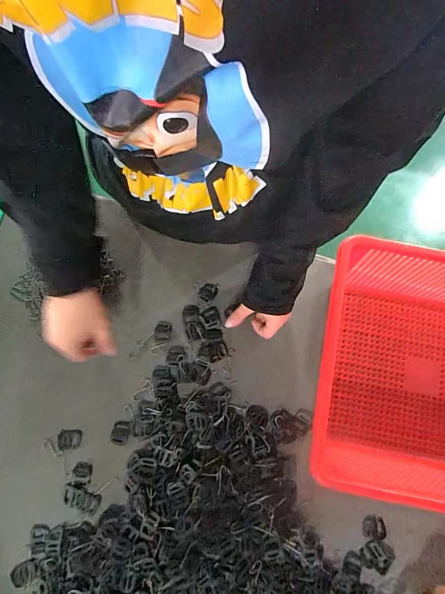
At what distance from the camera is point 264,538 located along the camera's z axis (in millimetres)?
437

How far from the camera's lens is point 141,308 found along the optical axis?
52.5 centimetres

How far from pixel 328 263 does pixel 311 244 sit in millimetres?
158

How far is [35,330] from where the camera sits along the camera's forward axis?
1.720ft

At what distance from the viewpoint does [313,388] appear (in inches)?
19.51

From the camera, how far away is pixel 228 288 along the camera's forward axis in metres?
0.52

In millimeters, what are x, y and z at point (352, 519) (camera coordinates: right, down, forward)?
(187, 321, 473)

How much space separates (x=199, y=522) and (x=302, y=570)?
0.15 metres

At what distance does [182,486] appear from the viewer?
44.9cm

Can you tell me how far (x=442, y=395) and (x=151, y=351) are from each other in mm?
451

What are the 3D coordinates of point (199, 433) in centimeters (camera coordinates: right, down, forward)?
(-3.3, 19.7, 47.5)

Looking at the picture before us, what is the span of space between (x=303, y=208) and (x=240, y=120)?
0.20m

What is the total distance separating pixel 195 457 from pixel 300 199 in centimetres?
37.1

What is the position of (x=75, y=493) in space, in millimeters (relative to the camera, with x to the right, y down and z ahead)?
(-210, 280, 469)

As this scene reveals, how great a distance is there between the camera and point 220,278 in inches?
20.66

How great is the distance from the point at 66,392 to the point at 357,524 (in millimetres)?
472

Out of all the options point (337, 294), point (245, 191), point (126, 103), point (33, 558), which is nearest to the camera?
point (126, 103)

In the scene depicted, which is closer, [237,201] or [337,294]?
[237,201]

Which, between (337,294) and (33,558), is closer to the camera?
(337,294)

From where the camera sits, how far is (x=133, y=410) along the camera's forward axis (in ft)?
1.62

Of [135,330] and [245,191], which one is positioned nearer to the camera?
[245,191]

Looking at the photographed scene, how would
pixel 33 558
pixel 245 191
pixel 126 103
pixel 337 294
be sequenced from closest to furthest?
pixel 126 103, pixel 245 191, pixel 337 294, pixel 33 558

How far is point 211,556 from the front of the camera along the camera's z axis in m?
0.42
